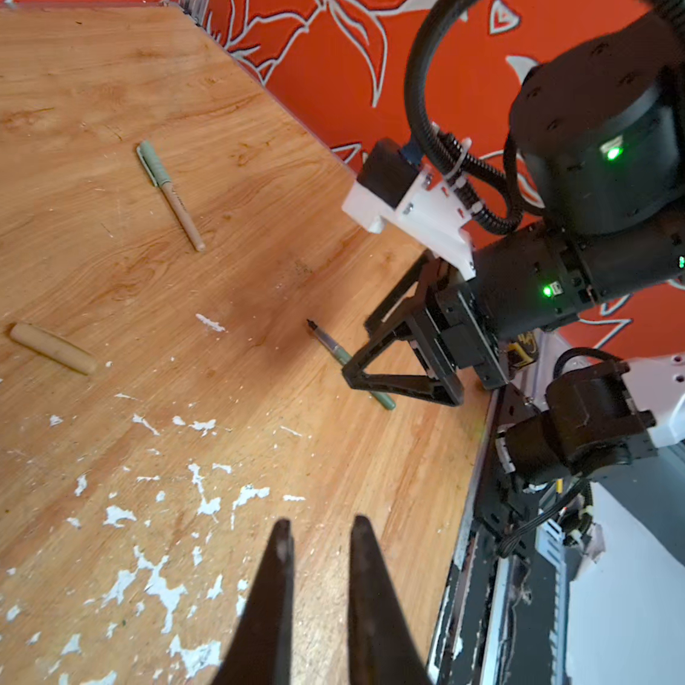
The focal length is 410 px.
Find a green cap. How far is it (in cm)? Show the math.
Location: (145, 152)
Edge pixels: (140, 143), (163, 183)
Size in pixels = √((163 - 140)² + (183 - 143)²) = 46 px
Physical size ≈ 5.1 cm
Depth = focal length × physical size / size in pixels = 410 × 5.1 / 46 = 45.5 cm
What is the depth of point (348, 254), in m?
0.530
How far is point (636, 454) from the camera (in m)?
0.360
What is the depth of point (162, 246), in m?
0.391
